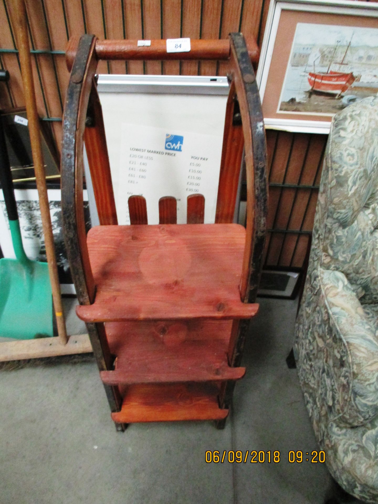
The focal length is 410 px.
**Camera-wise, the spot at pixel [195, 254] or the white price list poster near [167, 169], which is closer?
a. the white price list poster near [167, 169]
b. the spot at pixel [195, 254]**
b

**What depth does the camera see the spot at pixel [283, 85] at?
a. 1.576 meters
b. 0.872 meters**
b

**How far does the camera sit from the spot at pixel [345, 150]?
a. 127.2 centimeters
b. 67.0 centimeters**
b

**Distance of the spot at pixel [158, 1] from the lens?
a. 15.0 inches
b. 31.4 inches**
b

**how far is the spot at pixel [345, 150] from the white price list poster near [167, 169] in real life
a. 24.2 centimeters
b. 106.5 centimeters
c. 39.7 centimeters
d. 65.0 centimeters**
c

